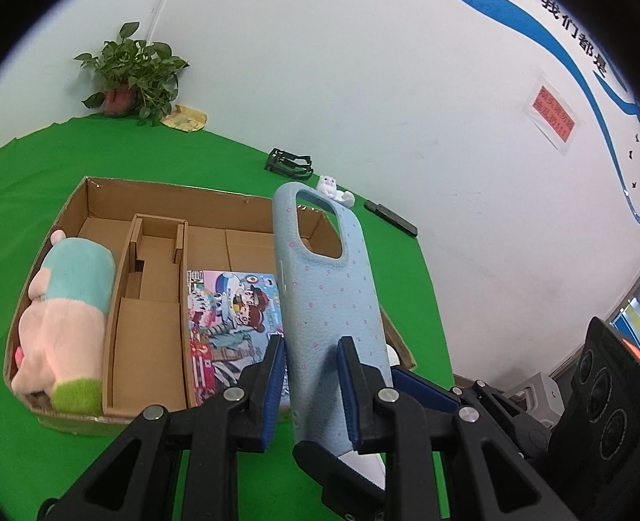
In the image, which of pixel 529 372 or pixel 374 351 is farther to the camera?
pixel 529 372

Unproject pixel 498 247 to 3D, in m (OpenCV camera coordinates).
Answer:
(0.765, -0.063, 0.959)

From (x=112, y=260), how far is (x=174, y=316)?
0.306 feet

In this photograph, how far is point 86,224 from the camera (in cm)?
31.1

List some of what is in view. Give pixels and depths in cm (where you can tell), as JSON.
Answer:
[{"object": "box", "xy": [170, 184]}, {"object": "case", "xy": [327, 302], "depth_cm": 14.1}]

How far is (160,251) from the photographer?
311 millimetres

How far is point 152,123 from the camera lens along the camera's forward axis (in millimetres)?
777

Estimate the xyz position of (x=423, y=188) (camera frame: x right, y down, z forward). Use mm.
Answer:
(379, -265, 905)

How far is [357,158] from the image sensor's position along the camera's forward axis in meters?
0.893

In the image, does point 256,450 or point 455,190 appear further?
point 455,190

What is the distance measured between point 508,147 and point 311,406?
3.469 feet

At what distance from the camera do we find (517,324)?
3.798 ft

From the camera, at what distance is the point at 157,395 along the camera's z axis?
0.585 ft

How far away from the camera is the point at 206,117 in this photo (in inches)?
34.18

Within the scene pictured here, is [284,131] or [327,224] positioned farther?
[284,131]

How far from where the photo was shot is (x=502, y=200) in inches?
33.59

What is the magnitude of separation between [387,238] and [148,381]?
0.712 meters

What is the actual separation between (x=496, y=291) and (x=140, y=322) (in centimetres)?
133.8
